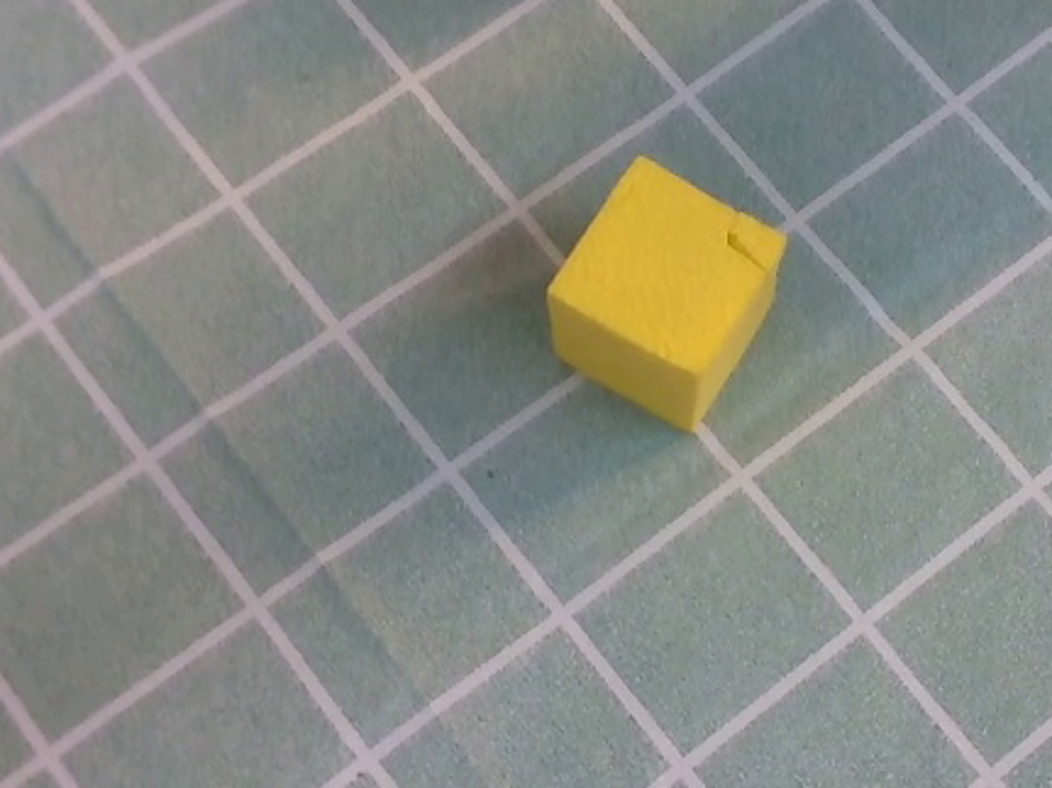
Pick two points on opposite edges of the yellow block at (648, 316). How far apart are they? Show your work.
Real size ~ 4.7 cm
Edges: (609, 386), (714, 201)
Size in pixels = sqrt((714 - 609)**2 + (386 - 201)**2) = 213 px
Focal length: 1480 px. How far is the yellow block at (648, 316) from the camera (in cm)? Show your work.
Distance = focal length * real size / size in pixels = 1480 * 4.7 / 213 = 32.7 cm
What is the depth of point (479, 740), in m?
0.31
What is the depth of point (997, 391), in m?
0.34
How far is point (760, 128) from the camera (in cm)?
35.6
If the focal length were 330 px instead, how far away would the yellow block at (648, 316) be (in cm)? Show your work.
Distance = focal length * real size / size in pixels = 330 * 4.7 / 213 = 7.3 cm
